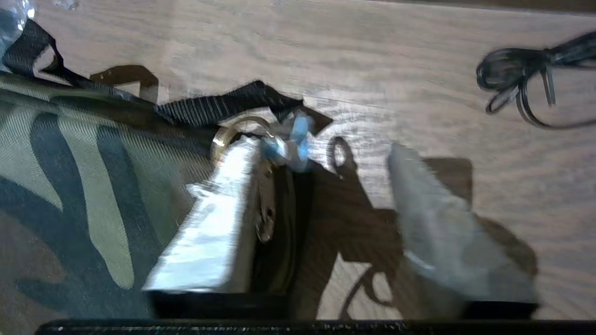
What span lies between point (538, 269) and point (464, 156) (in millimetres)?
111

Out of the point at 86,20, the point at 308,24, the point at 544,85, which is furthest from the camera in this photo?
the point at 86,20

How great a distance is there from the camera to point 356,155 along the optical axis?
28.6cm

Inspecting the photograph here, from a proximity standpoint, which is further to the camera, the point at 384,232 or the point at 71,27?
the point at 71,27

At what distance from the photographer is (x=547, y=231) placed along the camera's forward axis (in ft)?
0.81

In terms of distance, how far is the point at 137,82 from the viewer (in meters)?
0.34

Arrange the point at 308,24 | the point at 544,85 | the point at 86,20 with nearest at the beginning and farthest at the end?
the point at 544,85, the point at 308,24, the point at 86,20

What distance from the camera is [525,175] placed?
251mm

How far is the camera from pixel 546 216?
24.8 centimetres

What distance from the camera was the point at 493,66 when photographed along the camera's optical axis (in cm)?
25.3

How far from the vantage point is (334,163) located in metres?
0.29

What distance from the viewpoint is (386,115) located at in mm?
279

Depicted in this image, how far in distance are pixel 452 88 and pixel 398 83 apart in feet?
0.15

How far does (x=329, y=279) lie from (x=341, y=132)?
0.14 meters

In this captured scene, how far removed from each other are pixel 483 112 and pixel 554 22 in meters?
0.09

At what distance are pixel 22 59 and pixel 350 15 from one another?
270 millimetres

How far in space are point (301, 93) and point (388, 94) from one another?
3.26 inches

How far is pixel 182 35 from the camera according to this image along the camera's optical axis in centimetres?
33.1

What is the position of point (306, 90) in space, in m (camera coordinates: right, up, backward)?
(0.006, 0.078, -0.299)

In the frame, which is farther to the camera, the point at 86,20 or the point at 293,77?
the point at 86,20

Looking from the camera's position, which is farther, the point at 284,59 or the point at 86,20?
the point at 86,20

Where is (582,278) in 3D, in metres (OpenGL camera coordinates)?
(0.228, -0.088, -0.241)

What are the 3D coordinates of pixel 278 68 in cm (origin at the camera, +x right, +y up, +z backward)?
(-2.2, 10.3, -30.5)
